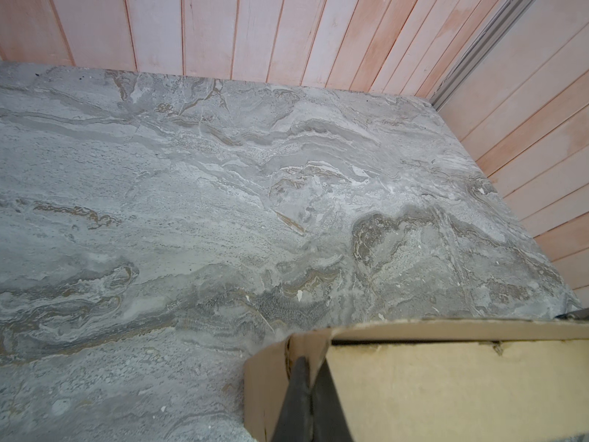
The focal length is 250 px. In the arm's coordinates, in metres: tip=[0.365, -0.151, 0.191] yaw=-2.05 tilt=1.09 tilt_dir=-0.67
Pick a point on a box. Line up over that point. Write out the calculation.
Box: pixel (441, 398)
Going straight down, the gripper lands at: (244, 390)
Error right in the image ≈ 0.071 m
Error up in the image ≈ -0.008 m
Image right, in the arm's axes = (cos(yaw), sin(yaw)) = (cos(-2.05), sin(-2.05)) = (-0.461, -0.887)
Image up, in the arm's axes = (-sin(yaw), cos(yaw)) = (0.887, -0.461)
Move = error right × image right + error up × image up = 0.071 × (-0.461, -0.887) + (-0.008) × (0.887, -0.461) = (-0.040, -0.059) m
Target = tip + move = (0.365, -0.151) + (-0.040, -0.059) = (0.325, -0.210) m
Distance to move = √((-0.040)² + (-0.059)²) = 0.071 m
Lined up before moving (within 0.02 m)? 0.071 ≥ 0.02, so no
